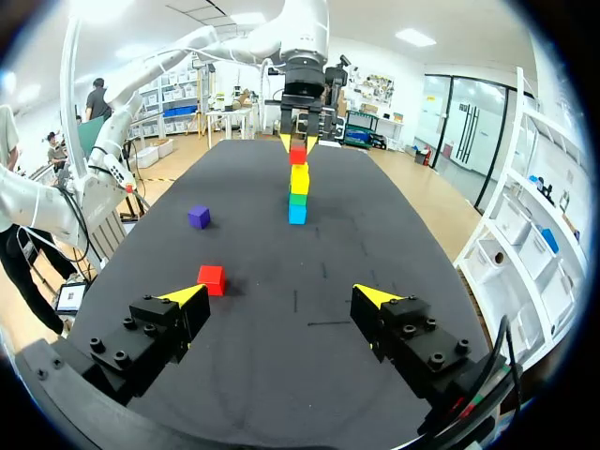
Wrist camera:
How much distance separates the camera from the point at (403, 287) (metres)? Just the number. 0.270
Does the point at (388, 168) or the point at (361, 215) sit farther from the camera? point at (388, 168)
Work out how far the point at (277, 265) is from the camera's viewpoint. Use metres. Just the number. 0.298
Which of the two, the point at (254, 76) or the small red cube near (298, 155), is further from the camera? point at (254, 76)
